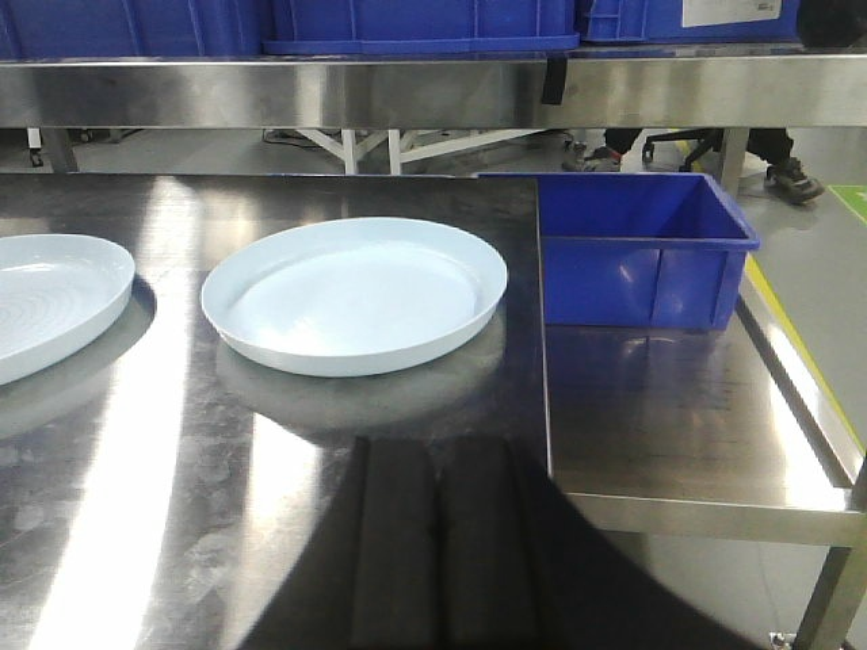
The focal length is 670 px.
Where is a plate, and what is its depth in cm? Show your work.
Location: (369, 294)
Opposite edges: (205, 312), (506, 282)
Size in pixels = √((506 − 205)² + (312 − 282)²) = 302 px
Physical size ≈ 17.5 cm
Distance = focal length × physical size ÷ size in pixels = 670 × 17.5 ÷ 302 = 38.8 cm
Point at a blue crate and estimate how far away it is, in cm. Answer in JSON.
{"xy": [642, 249], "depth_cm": 103.4}
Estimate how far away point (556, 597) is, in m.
0.072
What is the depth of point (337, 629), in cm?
7.2
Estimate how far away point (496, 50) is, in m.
0.707
